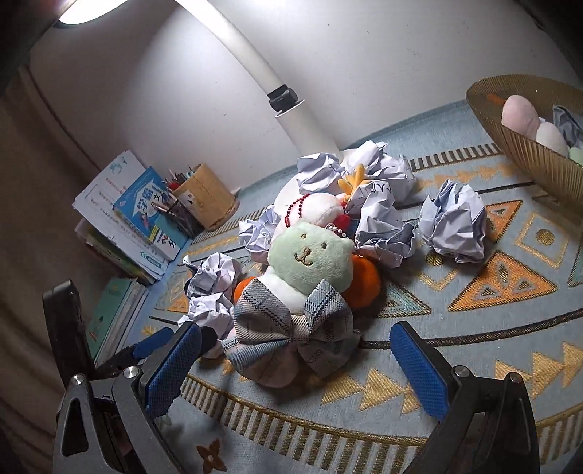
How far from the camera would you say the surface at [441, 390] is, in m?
0.056 metres
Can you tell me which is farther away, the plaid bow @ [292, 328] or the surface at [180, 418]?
the surface at [180, 418]
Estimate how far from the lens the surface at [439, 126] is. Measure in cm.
22.1 centimetres
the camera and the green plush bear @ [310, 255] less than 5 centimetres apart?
no
